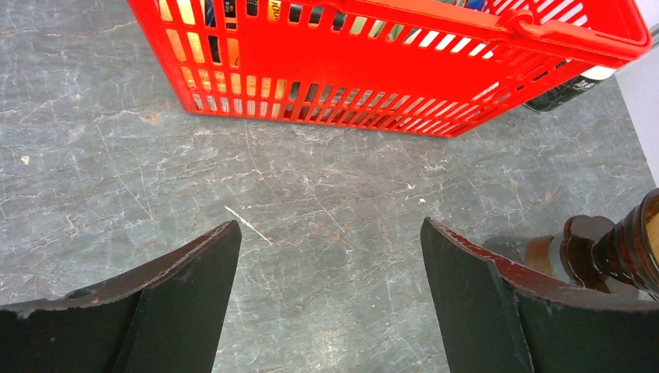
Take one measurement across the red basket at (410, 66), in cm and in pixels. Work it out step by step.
Actual size ≈ 40.5 cm
Edge pixels: (162, 68), (587, 68)
Size in the image = 587 - 162 = 425 px
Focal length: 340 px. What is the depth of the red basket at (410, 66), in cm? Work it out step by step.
Depth = focal length · actual size / size in the image = 340 · 40.5 / 425 = 32.4 cm
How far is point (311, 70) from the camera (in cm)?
31.3
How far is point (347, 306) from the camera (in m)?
0.384
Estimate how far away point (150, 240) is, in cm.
34.8
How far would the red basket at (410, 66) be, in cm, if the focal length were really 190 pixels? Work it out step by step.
Depth = focal length · actual size / size in the image = 190 · 40.5 / 425 = 18.1 cm
